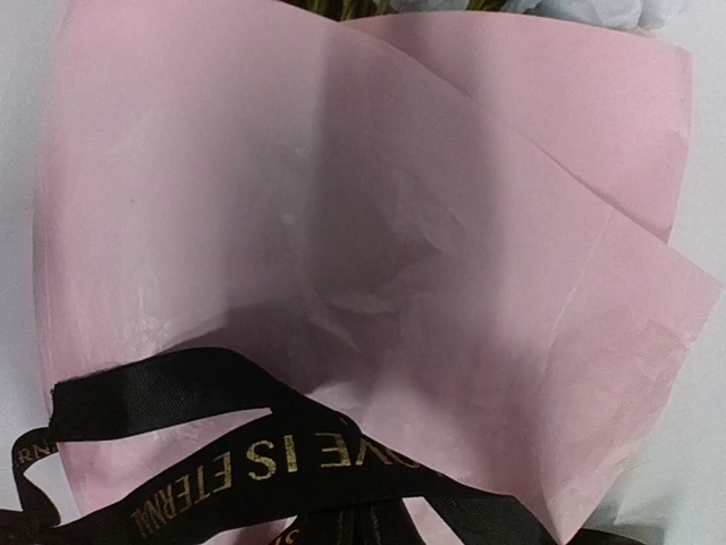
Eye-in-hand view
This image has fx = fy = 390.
1. Q: distance between the spot at pixel (153, 261) and the creased paper located at (374, 227), in centimetres? Number only.
6.8
2. Q: distance between the spot at pixel (82, 243) and the spot at pixel (528, 83), in centimetres? Number only.
15.1
3. Q: distance between the spot at pixel (321, 477) and the spot at pixel (606, 160), in centimetres? Number only.
11.8
4. Q: distance between the spot at pixel (516, 103) and the spot at pixel (680, 376), in centimetres? Number only.
13.8
5. From where the camera sits, does the spot at pixel (321, 477) lie nearer than the creased paper located at (374, 227)?
yes
6. Is the spot at pixel (528, 83) or the spot at pixel (680, 376) the nearer one?
spot at pixel (528, 83)
7. Depth reading at the spot at pixel (82, 243), in centimetres? Number only.
11.1
8. Estimate how far from the lens the spot at pixel (153, 261) is. Use centimetres. Number only.
10.8
